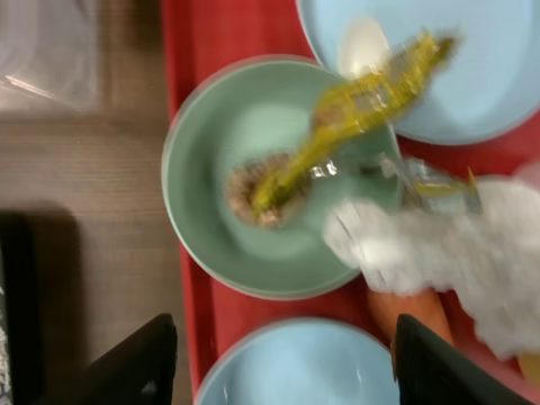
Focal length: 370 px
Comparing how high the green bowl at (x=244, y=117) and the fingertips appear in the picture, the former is higher.
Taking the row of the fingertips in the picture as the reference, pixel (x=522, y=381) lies below it.
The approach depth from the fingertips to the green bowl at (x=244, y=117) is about 141 mm.
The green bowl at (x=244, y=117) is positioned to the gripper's left.
